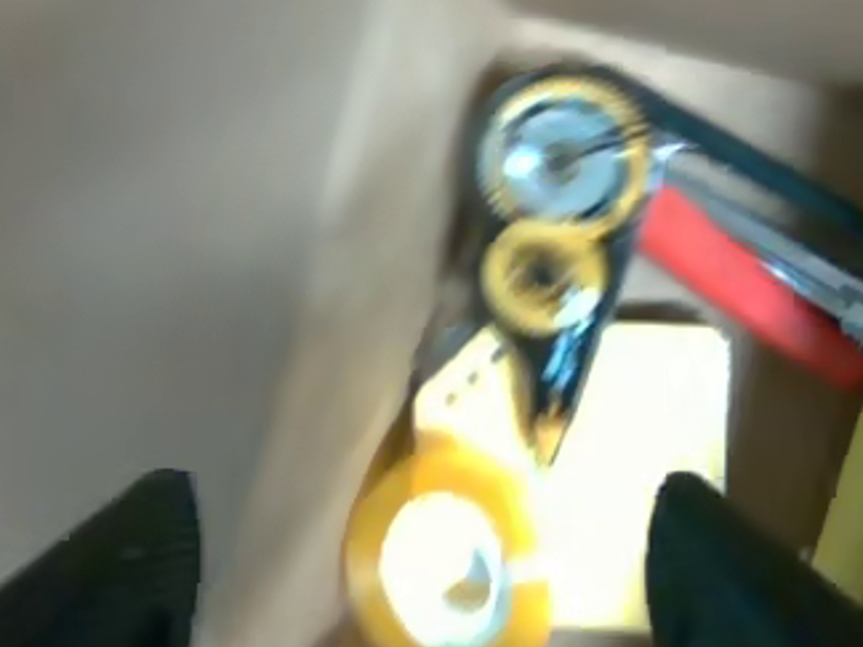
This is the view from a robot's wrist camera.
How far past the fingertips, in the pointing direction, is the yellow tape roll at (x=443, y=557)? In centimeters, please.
8.9

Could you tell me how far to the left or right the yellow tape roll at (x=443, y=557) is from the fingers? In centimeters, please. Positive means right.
0.8

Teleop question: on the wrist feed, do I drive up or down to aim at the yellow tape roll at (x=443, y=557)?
down

